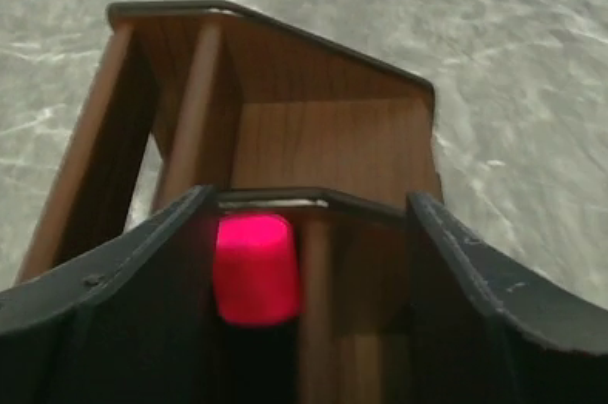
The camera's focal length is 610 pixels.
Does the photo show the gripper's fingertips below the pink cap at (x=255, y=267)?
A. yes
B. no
B.
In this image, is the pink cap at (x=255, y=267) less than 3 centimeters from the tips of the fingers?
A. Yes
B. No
B.
